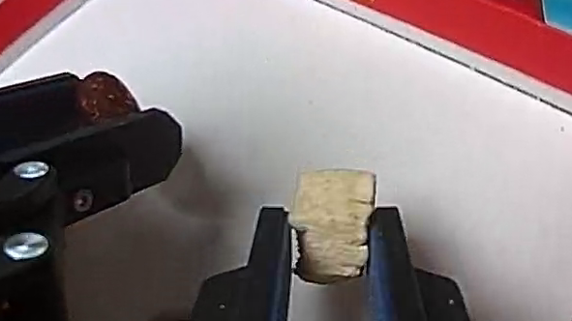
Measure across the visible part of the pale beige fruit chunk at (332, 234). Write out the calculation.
Real span: about 2.3 cm
Endpoints: (332, 169), (332, 283)
Span in the image = 283 - 169 = 114 px
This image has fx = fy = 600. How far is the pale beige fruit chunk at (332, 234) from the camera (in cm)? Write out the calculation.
Distance from the camera = focal length * real span / span in the image = 600 * 2.3 / 114 = 12.1 cm
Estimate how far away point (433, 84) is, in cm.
18.2
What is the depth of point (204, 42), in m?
0.225
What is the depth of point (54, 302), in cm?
7.7
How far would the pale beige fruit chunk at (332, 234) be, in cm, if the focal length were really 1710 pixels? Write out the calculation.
Distance from the camera = focal length * real span / span in the image = 1710 * 2.3 / 114 = 34.5 cm
